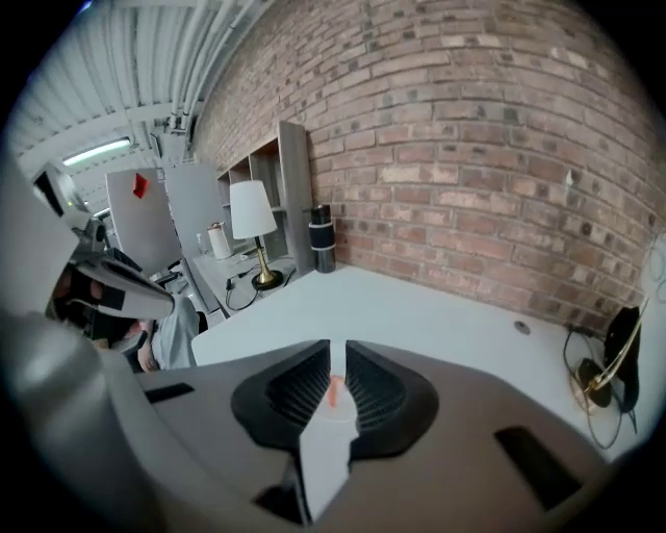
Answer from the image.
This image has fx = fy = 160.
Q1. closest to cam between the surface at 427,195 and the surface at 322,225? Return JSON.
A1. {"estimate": "surface at 427,195"}

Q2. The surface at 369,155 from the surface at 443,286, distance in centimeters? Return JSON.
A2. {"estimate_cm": 47.5}

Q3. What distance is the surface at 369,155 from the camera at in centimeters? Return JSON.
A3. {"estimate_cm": 43.2}

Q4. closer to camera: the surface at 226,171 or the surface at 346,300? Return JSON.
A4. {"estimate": "surface at 346,300"}

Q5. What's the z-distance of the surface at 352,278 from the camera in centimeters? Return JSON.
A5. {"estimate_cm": 56.6}

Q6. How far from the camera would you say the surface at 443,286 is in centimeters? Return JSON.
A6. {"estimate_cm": 44.4}

